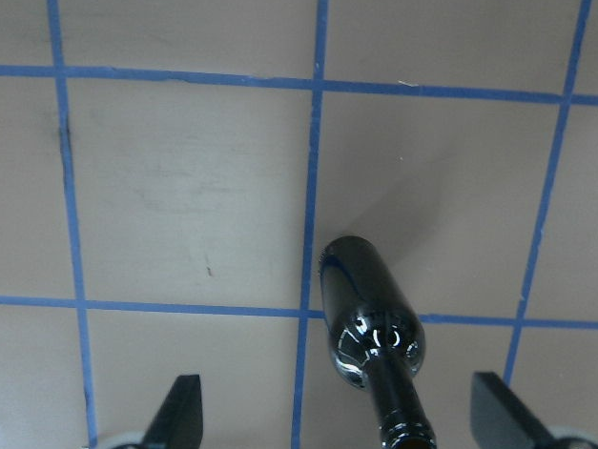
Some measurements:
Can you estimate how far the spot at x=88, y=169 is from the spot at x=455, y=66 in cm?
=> around 36.8 cm
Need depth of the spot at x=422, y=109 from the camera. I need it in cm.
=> around 42.4 cm
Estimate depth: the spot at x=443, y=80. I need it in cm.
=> around 41.7 cm
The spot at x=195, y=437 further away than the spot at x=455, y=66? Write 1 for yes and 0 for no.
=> 0
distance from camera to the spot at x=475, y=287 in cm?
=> around 47.8 cm
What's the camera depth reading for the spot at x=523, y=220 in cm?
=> around 45.7 cm
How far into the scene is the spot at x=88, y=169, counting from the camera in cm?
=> around 43.6 cm
